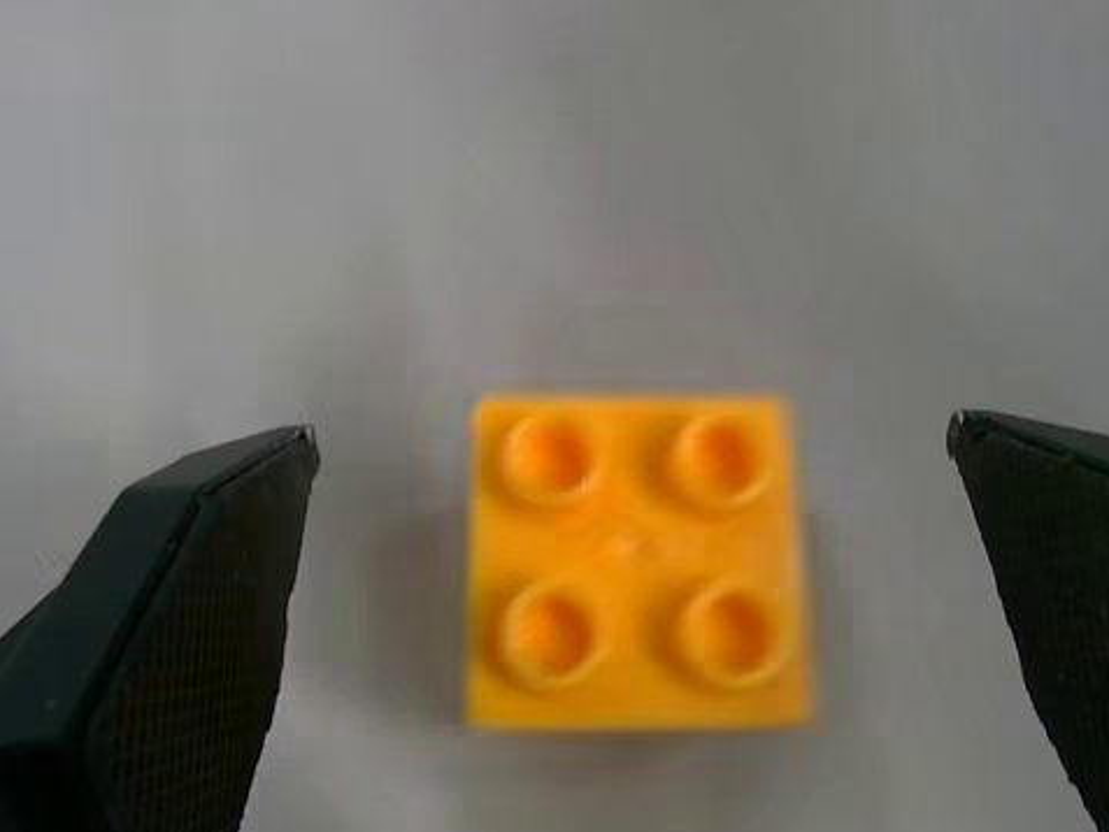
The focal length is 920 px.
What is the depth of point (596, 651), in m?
0.091
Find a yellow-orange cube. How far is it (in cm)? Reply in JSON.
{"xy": [635, 547], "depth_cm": 9.7}
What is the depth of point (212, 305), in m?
0.131
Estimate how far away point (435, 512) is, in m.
0.117
